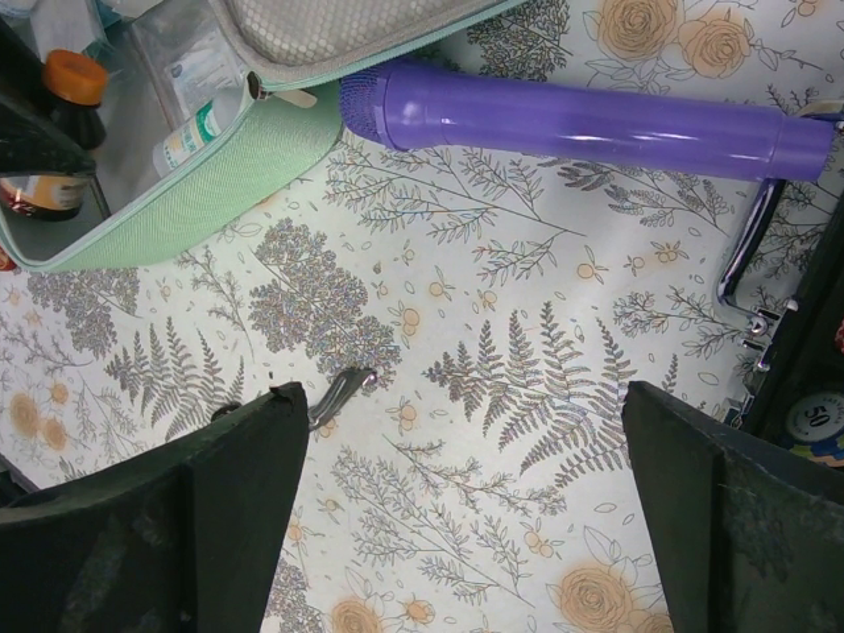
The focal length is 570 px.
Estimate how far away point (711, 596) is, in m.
0.096
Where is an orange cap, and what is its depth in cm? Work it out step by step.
Location: (73, 71)
Edges: (67, 99), (82, 55)
Apparent size = √((82 − 67)² + (99 − 55)²) = 46 px
Physical size ≈ 2.6 cm
Depth = focal length × physical size / apparent size = 570 × 2.6 / 46 = 32.2 cm
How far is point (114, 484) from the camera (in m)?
0.081
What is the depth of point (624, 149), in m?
0.259
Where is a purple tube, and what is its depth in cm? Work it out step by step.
Location: (418, 106)
Edges: (340, 97), (826, 159)
Apparent size = √((826 − 340)² + (159 − 97)²) = 490 px
Physical size ≈ 22.8 cm
Depth = focal length × physical size / apparent size = 570 × 22.8 / 490 = 26.5 cm
